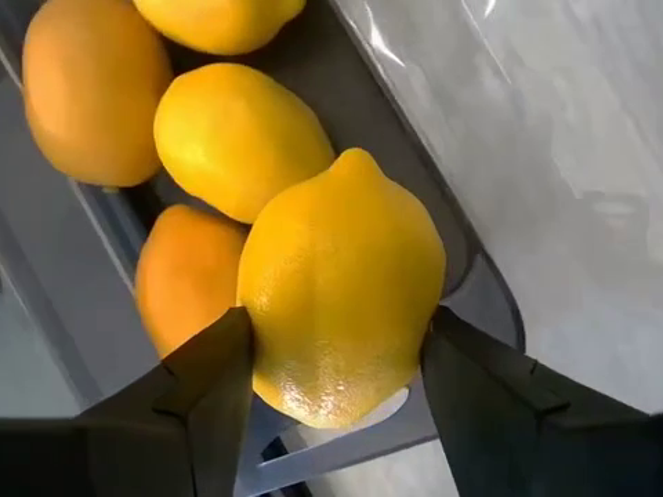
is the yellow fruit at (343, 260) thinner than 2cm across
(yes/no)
no
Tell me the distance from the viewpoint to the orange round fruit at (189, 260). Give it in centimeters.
15.0cm
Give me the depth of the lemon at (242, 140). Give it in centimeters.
13.8cm
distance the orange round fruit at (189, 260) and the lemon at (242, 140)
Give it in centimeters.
4.4cm
